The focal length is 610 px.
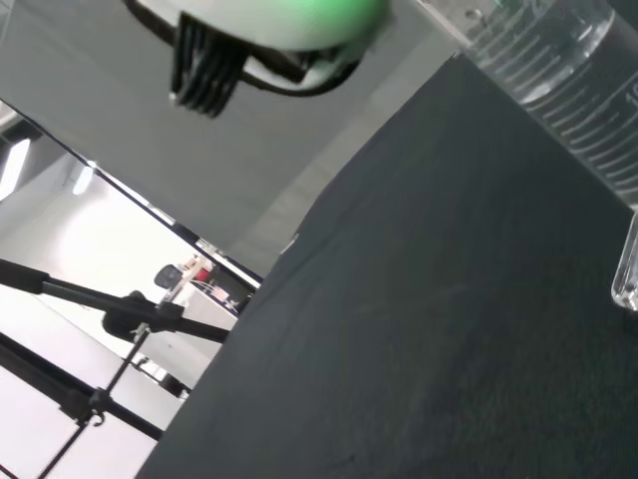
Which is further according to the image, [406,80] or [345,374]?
[406,80]

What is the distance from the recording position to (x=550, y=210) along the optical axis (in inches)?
9.34

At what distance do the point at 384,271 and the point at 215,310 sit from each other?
3143mm

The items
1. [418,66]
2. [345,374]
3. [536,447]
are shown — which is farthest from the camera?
[418,66]

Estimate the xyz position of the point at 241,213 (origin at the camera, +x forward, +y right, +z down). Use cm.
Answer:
(244.2, -32.1, -11.0)

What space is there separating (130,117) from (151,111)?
0.123m

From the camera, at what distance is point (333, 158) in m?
2.035

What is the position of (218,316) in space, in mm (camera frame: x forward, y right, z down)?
(3424, -579, 430)

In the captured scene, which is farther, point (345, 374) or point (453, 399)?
point (345, 374)

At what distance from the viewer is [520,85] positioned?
136 mm

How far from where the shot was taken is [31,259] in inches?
206.72

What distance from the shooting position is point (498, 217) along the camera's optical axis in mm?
276

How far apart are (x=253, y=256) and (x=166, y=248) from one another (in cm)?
308.3

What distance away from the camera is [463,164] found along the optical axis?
1.265 ft

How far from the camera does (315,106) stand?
1925 millimetres

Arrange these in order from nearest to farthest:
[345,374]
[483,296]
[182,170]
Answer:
[483,296] → [345,374] → [182,170]

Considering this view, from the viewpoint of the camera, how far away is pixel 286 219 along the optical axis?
2.352 meters

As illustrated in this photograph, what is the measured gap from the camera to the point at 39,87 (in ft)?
7.962

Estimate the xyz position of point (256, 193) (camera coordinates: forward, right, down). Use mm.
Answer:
(2318, -248, -181)

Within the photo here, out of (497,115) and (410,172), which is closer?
(497,115)

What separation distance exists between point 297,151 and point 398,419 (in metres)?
1.896

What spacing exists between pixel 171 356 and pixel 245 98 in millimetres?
1781

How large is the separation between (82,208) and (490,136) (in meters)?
5.561
